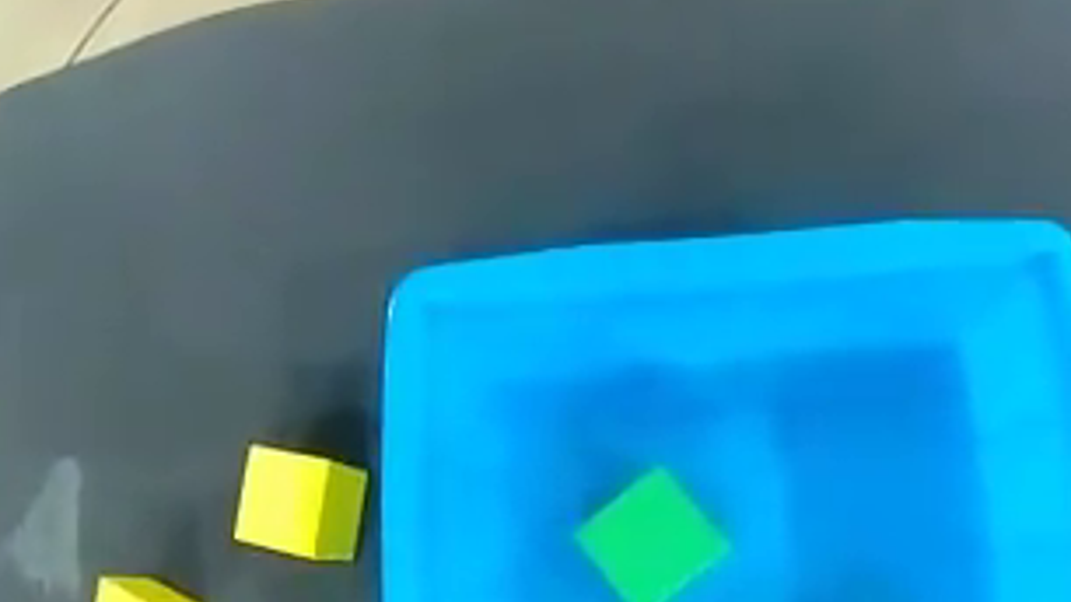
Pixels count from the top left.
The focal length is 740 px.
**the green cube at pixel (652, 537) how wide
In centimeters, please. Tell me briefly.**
About 2.9 centimeters, judging by the image.

